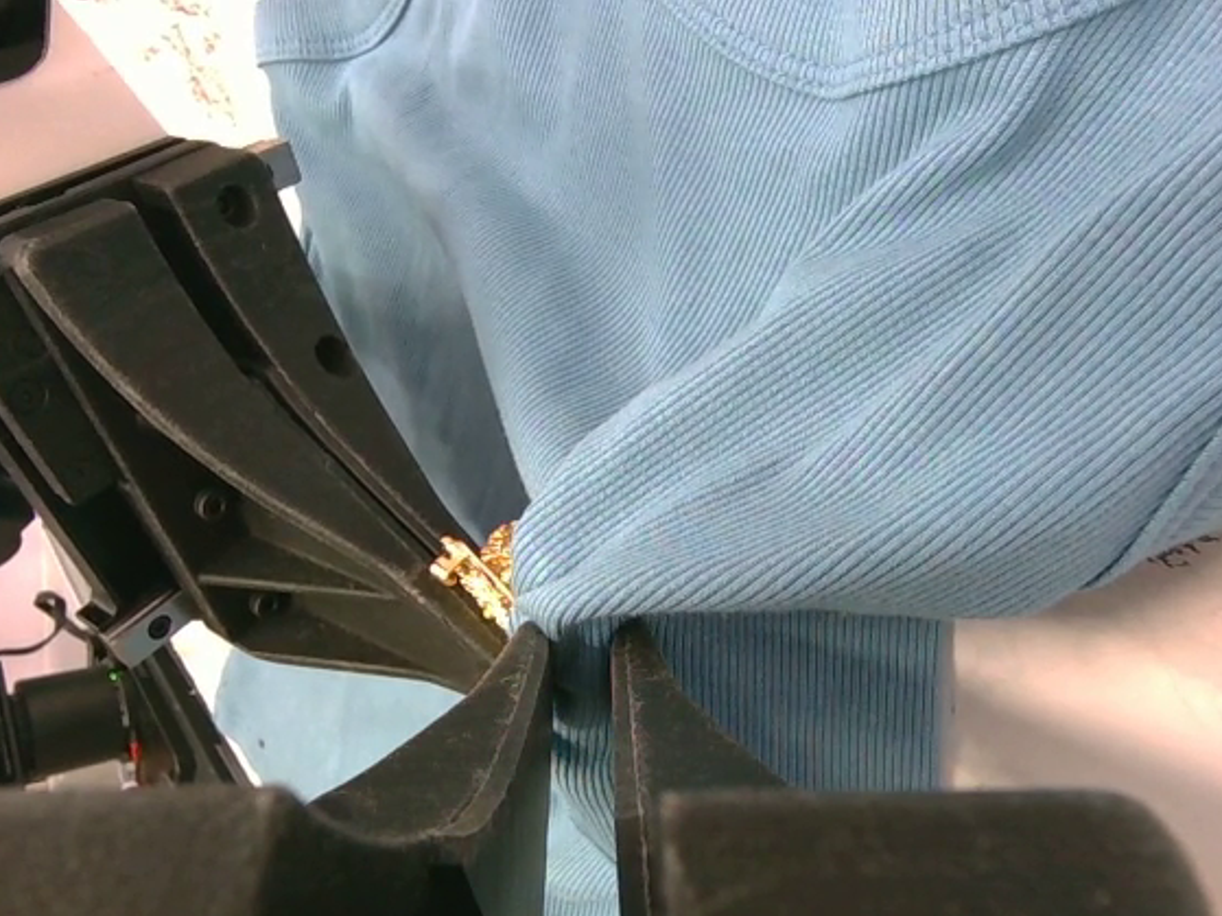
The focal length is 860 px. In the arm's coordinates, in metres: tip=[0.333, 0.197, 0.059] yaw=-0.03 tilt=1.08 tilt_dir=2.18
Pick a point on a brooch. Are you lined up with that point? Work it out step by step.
Brooch: at (477, 569)
Spot straight below the gripper: (743, 606)
Gap right in the picture ≈ -0.030 m
Gap up in the picture ≈ 0.010 m
Picture right, in the arm's axes = (cos(yaw), sin(yaw)) = (cos(-0.03), sin(-0.03)) = (1.000, -0.030)
Picture up, in the arm's axes = (-sin(yaw), cos(yaw)) = (0.030, 1.000)
Move = gap right × picture right + gap up × picture up = -0.030 × (1.000, -0.030) + 0.010 × (0.030, 1.000) = (-0.030, 0.011) m
New position = tip + move = (0.333, 0.197) + (-0.030, 0.011) = (0.303, 0.208) m
Length of the move = √((-0.030)² + 0.011²) = 0.032 m
Lined up (within 0.02 m)? 0.032 ≥ 0.02, so no
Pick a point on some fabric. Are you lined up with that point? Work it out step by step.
Fabric: at (899, 324)
Spot straight below the gripper: (743, 606)
Gap right in the picture ≈ 0.046 m
Gap up in the picture ≈ 0.050 m
Picture right, in the arm's axes = (cos(yaw), sin(yaw)) = (cos(-0.03), sin(-0.03)) = (1.000, -0.030)
Picture up, in the arm's axes = (-sin(yaw), cos(yaw)) = (0.030, 1.000)
Move = gap right × picture right + gap up × picture up = 0.046 × (1.000, -0.030) + 0.050 × (0.030, 1.000) = (0.048, 0.049) m
New position = tip + move = (0.333, 0.197) + (0.048, 0.049) = (0.381, 0.246) m
Length of the move = √(0.048² + 0.049²) = 0.069 m
Lined up (within 0.02 m)? 0.069 ≥ 0.02, so no
